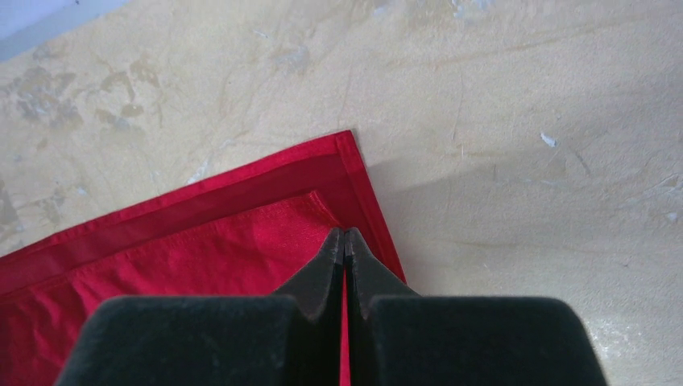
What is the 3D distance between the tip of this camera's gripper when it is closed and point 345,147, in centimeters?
5.6

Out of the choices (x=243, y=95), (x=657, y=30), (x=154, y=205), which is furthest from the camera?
(x=154, y=205)

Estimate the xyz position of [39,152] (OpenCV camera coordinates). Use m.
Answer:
(-0.227, -0.034, 0.254)

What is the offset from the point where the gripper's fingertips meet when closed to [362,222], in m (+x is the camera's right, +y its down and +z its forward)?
(0.009, -0.003, 0.037)

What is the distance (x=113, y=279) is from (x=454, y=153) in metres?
0.243

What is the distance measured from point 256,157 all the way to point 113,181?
11.3 centimetres

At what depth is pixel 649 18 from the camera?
0.143 m

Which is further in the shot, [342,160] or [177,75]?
[177,75]

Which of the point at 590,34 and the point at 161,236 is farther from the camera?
the point at 161,236

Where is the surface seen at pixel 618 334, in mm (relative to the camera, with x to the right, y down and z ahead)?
(123, 62, 158)

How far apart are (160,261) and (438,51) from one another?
0.212 meters

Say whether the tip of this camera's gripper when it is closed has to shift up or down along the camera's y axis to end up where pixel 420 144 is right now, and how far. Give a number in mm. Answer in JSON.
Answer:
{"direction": "up", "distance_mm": 43}

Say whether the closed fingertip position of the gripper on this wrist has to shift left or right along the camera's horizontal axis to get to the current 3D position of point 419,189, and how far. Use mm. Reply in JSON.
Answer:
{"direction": "right", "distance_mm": 38}

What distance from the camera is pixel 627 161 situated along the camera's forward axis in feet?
0.493

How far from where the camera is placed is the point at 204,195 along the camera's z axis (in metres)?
0.215

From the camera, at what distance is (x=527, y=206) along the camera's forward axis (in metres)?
0.164

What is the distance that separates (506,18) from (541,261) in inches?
4.50

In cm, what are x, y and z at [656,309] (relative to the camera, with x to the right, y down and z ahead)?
(13.6, 4.9, 15.2)

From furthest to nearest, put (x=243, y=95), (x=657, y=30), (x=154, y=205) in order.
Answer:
1. (x=154, y=205)
2. (x=243, y=95)
3. (x=657, y=30)

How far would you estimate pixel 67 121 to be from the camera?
243mm

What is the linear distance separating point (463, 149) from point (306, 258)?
0.102m

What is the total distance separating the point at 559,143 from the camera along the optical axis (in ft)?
0.516

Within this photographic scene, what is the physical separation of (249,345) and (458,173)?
15.6 centimetres

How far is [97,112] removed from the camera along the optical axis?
23.5 cm

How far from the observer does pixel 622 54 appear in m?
0.147

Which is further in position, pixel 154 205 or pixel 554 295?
pixel 154 205

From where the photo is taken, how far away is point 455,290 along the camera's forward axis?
177 mm
